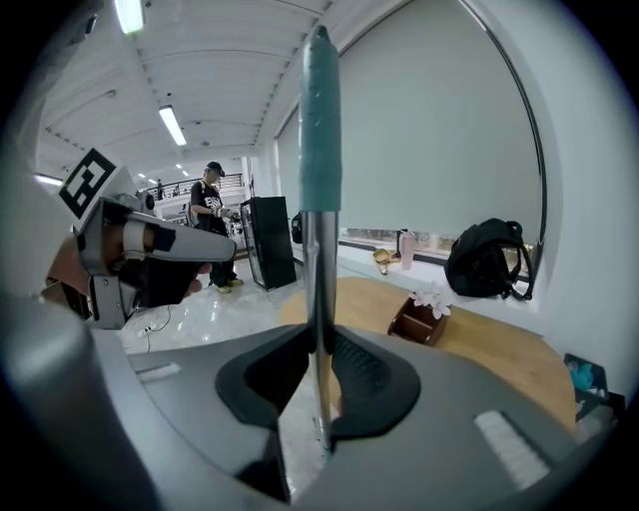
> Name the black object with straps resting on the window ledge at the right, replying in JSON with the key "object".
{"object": "backpack"}
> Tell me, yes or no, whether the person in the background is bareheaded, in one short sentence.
No, the person is wearing a dark cap.
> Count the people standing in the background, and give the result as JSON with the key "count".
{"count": 1}
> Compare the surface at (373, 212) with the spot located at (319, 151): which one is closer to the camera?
Going with the spot located at (319, 151).
